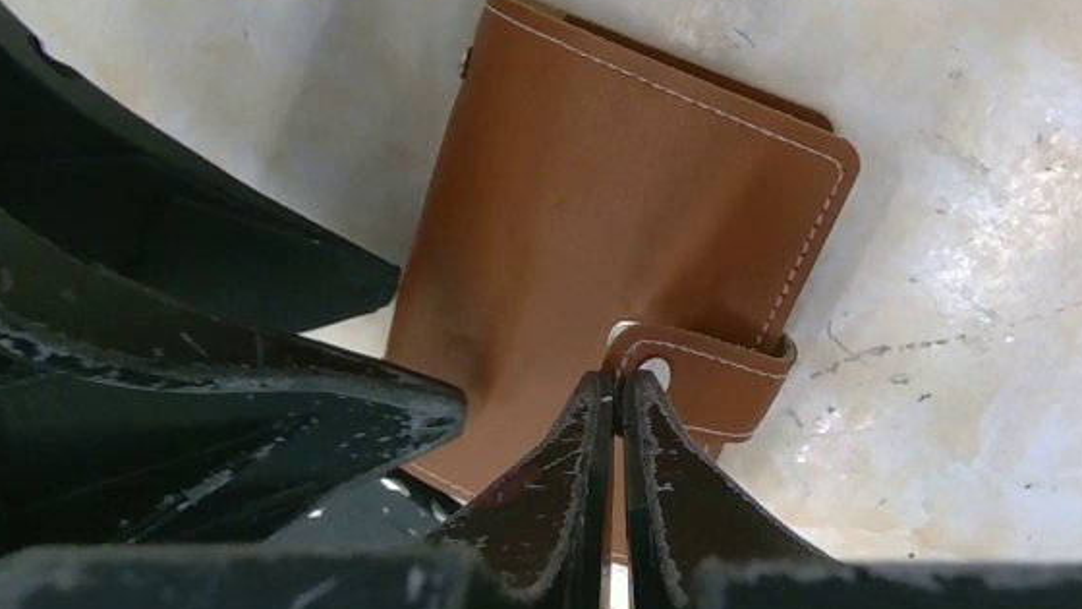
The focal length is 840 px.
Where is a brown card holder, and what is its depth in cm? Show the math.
Pixel: (640, 186)
Opposite edges: (419, 223), (792, 350)
Span in the image = sqrt((792 - 419)^2 + (350 - 223)^2) = 394 px
True span: about 8.2 cm
Depth = focal length * true span / span in the image = 840 * 8.2 / 394 = 17.5 cm
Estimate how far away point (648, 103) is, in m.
0.155
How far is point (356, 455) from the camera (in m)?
0.154
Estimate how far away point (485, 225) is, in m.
0.171
